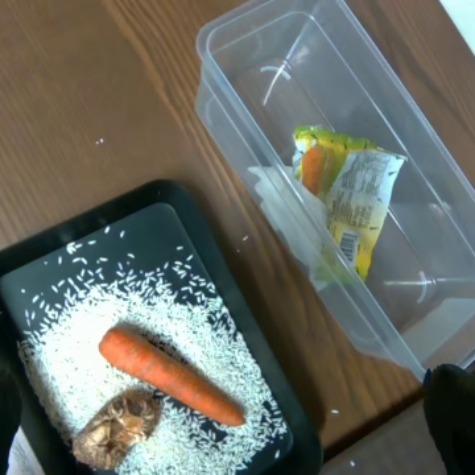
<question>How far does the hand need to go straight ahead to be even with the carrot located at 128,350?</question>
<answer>18.9 cm.</answer>
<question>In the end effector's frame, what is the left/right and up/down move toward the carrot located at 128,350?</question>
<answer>7.3 cm to the left; 15.2 cm down.</answer>
